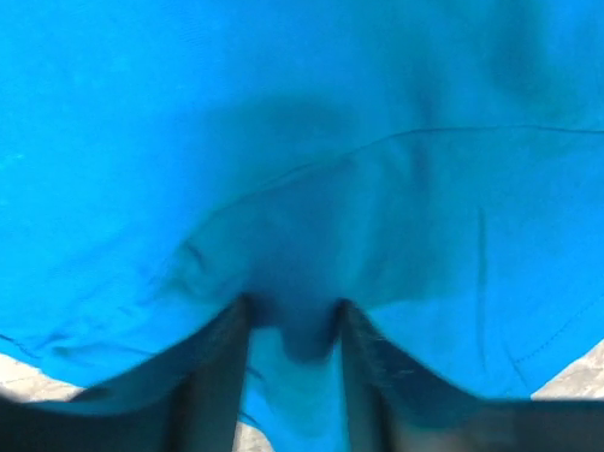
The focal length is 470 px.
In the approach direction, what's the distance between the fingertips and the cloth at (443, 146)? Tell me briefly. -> 1.0 inches forward.
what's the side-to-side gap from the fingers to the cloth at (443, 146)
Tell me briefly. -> Maybe 1.6 inches right.
